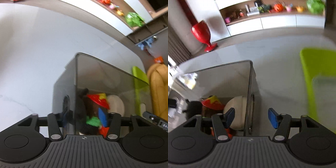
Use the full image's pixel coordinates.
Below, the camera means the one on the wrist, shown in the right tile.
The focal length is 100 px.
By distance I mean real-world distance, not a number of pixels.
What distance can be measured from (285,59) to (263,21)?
4.057 feet

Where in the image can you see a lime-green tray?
[321,62]

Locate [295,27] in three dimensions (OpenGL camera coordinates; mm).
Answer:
(729, 969, -1315)

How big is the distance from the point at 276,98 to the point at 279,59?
20.9 cm

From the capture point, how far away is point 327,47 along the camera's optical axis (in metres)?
0.427

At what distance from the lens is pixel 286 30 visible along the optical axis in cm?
132.4

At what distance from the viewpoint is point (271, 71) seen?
41.7cm

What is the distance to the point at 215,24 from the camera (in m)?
1.324

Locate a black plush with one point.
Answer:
(192,108)

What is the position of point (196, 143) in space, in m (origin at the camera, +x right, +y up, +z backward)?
(-0.035, -0.037, -0.045)

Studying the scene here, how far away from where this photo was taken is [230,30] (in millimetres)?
1457

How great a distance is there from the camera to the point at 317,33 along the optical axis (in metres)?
1.134

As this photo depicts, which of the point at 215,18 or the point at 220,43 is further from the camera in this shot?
the point at 220,43

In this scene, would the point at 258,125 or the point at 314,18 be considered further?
the point at 314,18

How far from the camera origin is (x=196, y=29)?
3.482 feet

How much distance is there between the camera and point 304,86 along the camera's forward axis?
1.105ft

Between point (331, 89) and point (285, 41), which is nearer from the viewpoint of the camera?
point (331, 89)

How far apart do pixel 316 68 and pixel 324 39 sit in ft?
1.113

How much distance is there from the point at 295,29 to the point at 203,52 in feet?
5.485
